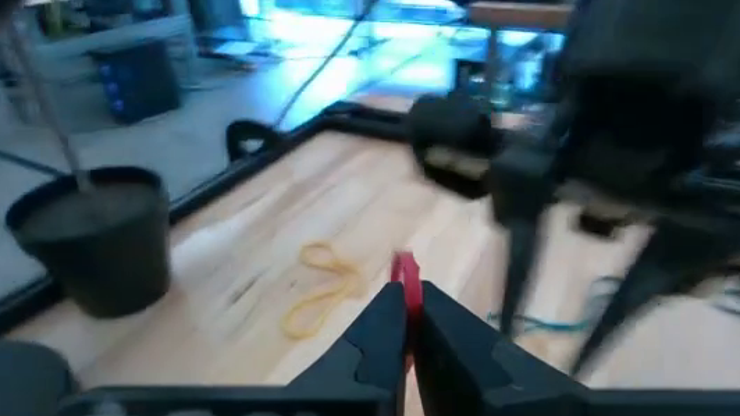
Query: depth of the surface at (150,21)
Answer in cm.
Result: 314.0cm.
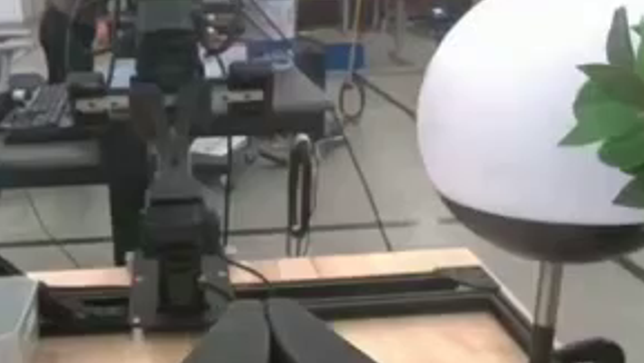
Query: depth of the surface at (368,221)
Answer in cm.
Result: 308.7cm.
